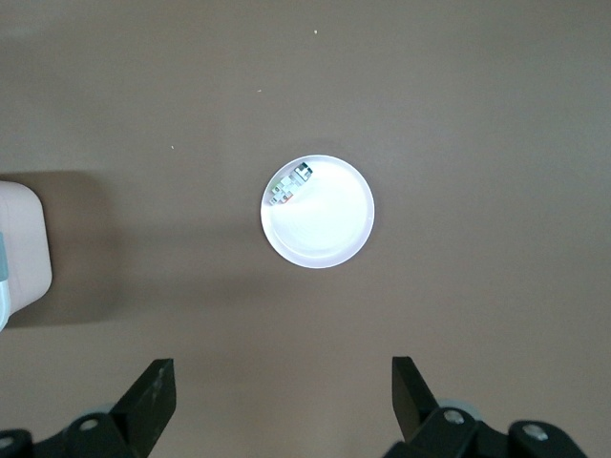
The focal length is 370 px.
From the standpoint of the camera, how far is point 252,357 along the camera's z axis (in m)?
0.64

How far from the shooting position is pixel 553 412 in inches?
26.58

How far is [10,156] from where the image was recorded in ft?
1.93

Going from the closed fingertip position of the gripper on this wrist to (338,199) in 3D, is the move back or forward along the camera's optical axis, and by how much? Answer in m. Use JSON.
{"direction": "forward", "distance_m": 0.448}

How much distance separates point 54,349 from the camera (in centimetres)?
63.3

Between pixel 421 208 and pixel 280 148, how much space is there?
25.5cm

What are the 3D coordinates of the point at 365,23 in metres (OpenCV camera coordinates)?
(0.091, -0.328, 0.580)

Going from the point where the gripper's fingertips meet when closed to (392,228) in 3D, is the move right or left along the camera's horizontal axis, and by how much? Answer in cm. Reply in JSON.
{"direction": "right", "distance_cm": 15.4}

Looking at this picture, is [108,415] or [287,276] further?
[287,276]

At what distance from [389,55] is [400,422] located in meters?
0.58

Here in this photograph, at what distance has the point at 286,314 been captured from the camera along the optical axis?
63.6 centimetres

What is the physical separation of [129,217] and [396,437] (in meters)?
0.61

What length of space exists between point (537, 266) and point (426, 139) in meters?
0.30

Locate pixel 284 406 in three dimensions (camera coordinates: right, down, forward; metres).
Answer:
(-0.042, 0.316, 0.658)

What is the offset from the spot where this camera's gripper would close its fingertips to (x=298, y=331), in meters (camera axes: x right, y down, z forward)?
(-0.005, 0.116, 0.477)

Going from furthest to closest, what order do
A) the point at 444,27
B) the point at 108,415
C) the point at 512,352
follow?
the point at 512,352 > the point at 444,27 > the point at 108,415

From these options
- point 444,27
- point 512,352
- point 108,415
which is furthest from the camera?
point 512,352

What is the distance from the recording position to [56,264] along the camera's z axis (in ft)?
2.01

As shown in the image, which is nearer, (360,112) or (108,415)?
(108,415)

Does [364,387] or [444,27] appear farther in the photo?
[364,387]

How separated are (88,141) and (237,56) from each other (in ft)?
0.91

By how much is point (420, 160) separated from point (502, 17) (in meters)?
0.26

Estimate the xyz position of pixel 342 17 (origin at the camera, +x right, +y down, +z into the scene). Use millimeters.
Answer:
(55, -336, 578)

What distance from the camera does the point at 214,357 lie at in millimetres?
642

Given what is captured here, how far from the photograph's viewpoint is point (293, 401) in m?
0.66

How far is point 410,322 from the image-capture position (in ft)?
2.11

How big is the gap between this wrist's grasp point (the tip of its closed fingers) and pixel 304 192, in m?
0.46
